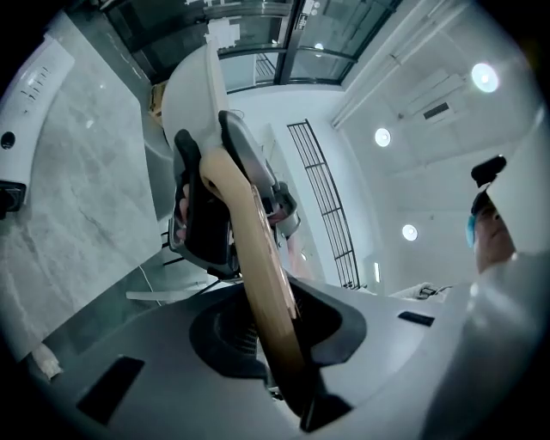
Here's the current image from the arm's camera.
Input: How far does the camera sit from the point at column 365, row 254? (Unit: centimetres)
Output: 410.2 centimetres
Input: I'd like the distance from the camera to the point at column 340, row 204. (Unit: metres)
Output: 3.808 metres
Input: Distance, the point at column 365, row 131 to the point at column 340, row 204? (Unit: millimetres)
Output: 2480 millimetres
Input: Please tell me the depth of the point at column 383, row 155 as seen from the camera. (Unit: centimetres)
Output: 294.9 centimetres
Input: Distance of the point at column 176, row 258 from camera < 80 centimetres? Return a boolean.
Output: false
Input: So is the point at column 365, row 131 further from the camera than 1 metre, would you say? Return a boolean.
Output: true
